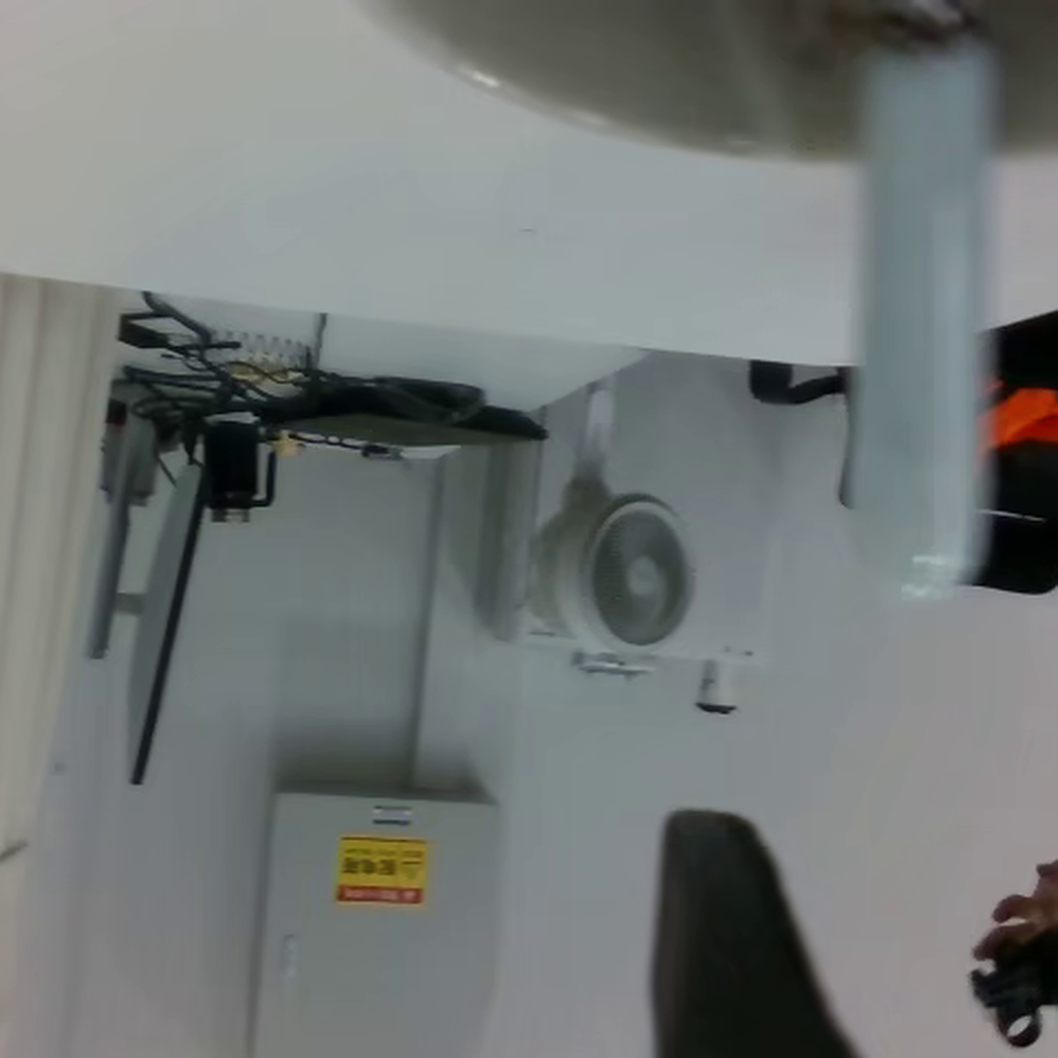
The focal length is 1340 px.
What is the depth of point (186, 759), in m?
2.27
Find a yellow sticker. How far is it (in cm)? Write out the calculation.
Location: (380, 867)
Opposite edges: (336, 870), (426, 870)
Span in pixels = 426 - 336 = 90 px
True span ≈ 16.1 cm
Distance from the camera = focal length * true span / span in pixels = 1340 * 16.1 / 90 = 239.7 cm
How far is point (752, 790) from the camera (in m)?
2.54
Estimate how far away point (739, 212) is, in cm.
47.4
